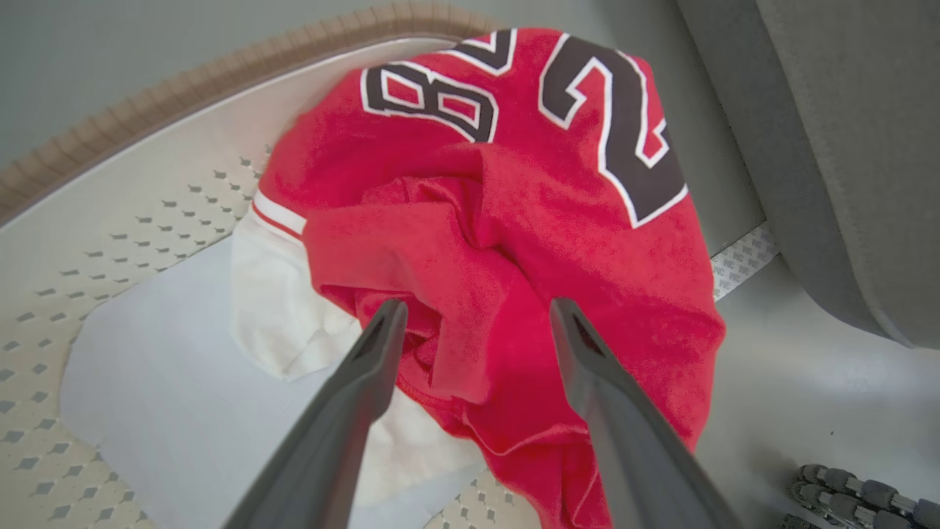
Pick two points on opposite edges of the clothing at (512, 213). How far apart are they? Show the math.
Physical size ≈ 20.2 cm
Opposite edges: (385, 65), (700, 433)
Size in the image = √((700 - 385)² + (433 - 65)²) = 484 px
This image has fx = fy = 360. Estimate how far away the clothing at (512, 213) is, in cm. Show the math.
Depth = focal length × physical size / size in the image = 360 × 20.2 / 484 = 15.0 cm
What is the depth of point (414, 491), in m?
0.210
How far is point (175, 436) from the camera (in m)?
0.189
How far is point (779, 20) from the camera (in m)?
0.237
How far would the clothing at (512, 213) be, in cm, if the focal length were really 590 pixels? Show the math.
Depth = focal length × physical size / size in the image = 590 × 20.2 / 484 = 24.6 cm
